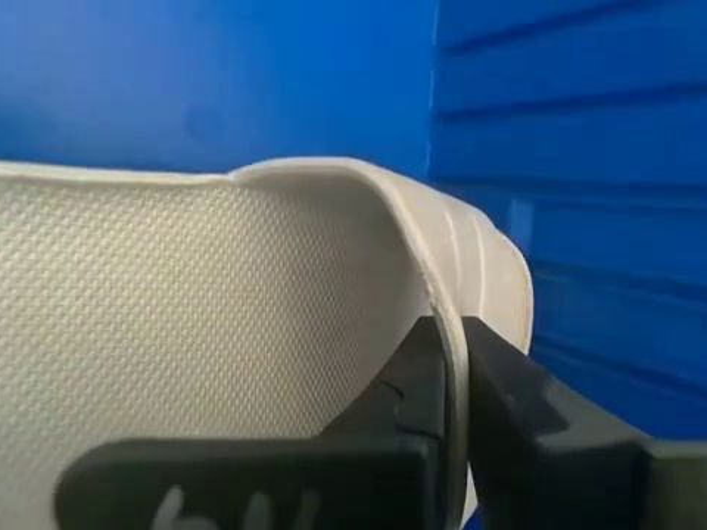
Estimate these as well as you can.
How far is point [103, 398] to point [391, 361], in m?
0.085 metres
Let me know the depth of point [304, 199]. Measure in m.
0.139 metres
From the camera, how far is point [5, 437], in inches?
4.5 inches
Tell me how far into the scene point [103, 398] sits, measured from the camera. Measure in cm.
12.4 centimetres
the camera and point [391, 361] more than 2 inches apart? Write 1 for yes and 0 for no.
1
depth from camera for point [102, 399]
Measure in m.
0.124 metres
